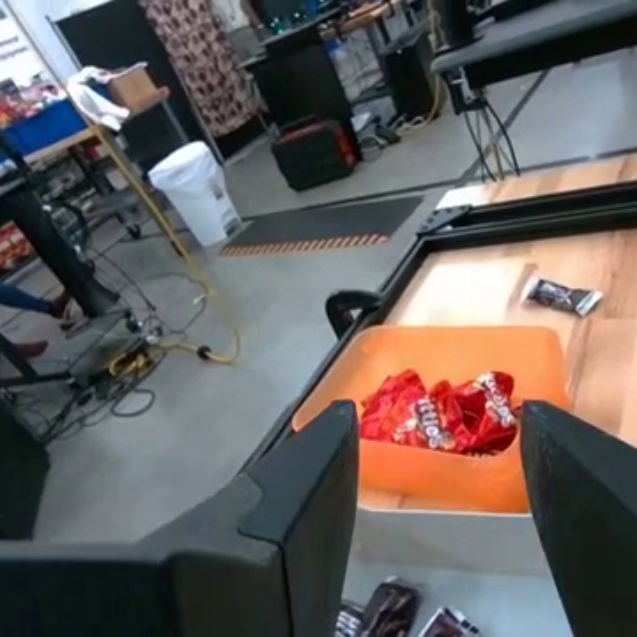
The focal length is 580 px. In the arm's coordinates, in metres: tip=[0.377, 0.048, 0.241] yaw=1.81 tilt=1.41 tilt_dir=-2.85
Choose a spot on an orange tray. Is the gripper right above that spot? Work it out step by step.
Orange tray: at (452, 480)
Spot straight below the gripper: below the picture
Offset right in the picture: about -0.040 m
Offset up in the picture: about 0.184 m
Picture right, in the arm's axes = (cos(yaw), sin(yaw)) = (cos(1.81), sin(1.81)) = (-0.237, 0.972)
Picture up, in the arm's axes = (-sin(yaw), cos(yaw)) = (-0.972, -0.237)
Move = offset right * picture right + offset up * picture up = -0.040 * (-0.237, 0.972) + 0.184 * (-0.972, -0.237) = (-0.169, -0.082) m
Goal = tip + move = (0.377, 0.048) + (-0.169, -0.082) = (0.208, -0.034) m
Length of the move = sqrt((-0.169)^2 + (-0.082)^2) = 0.188 m
Lined up (within 0.02 m)? 0.188 >= 0.02, so no
